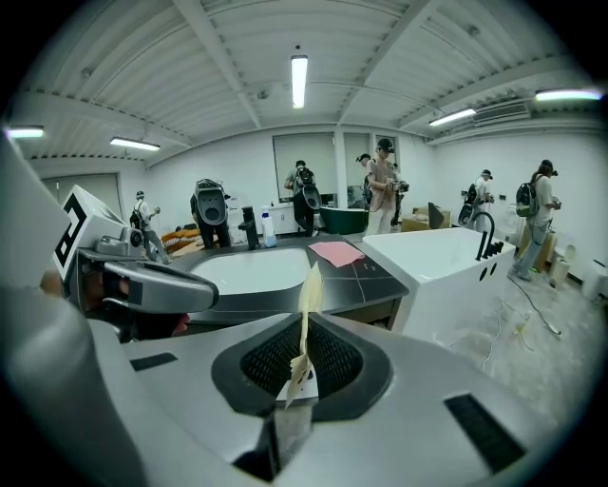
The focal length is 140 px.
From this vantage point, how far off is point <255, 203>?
Approximately 3.41 meters
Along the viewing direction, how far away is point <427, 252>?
Approximately 0.78 meters
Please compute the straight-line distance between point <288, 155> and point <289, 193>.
Approximately 0.96 meters
